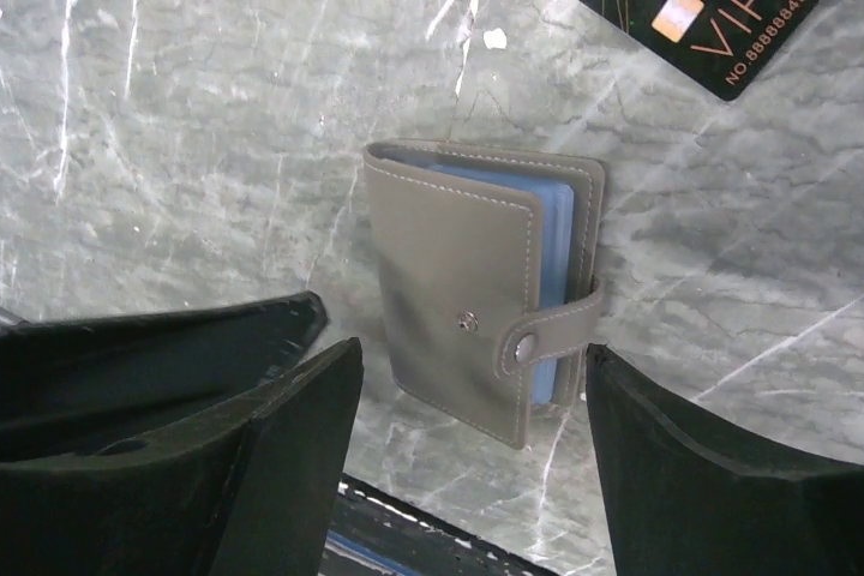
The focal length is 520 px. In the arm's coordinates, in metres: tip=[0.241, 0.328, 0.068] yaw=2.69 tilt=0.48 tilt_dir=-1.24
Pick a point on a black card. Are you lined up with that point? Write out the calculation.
Black card: pixel (715, 36)
Where the gripper would land: (499, 306)
Offset right in the picture ~ 0.051 m
Offset up in the picture ~ 0.079 m
Picture right, in the arm's axes = (cos(yaw), sin(yaw)) = (cos(2.69), sin(2.69)) = (-0.900, 0.436)
Picture up, in the arm's axes = (-sin(yaw), cos(yaw)) = (-0.436, -0.900)
Move = offset right * picture right + offset up * picture up = 0.051 * (-0.900, 0.436) + 0.079 * (-0.436, -0.900) = (-0.080, -0.049) m
Goal = tip + move = (0.241, 0.328) + (-0.080, -0.049) = (0.161, 0.279) m
Distance to move = sqrt((-0.080)**2 + (-0.049)**2) = 0.094 m
Lined up (within 0.02 m)? 0.094 >= 0.02, so no
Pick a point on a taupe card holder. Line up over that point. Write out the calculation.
Taupe card holder: pixel (472, 335)
Where the gripper would land: (499, 306)
Offset right in the picture ~ -0.010 m
Offset up in the picture ~ -0.015 m
Picture right, in the arm's axes = (cos(yaw), sin(yaw)) = (cos(2.69), sin(2.69)) = (-0.900, 0.436)
Picture up, in the arm's axes = (-sin(yaw), cos(yaw)) = (-0.436, -0.900)
Move = offset right * picture right + offset up * picture up = -0.010 * (-0.900, 0.436) + (-0.015) * (-0.436, -0.900) = (0.016, 0.009) m
Goal = tip + move = (0.241, 0.328) + (0.016, 0.009) = (0.257, 0.337) m
Distance to move = sqrt(0.016**2 + 0.009**2) = 0.018 m
Lined up before the move (within 0.02 m)? 0.018 < 0.02, so yes
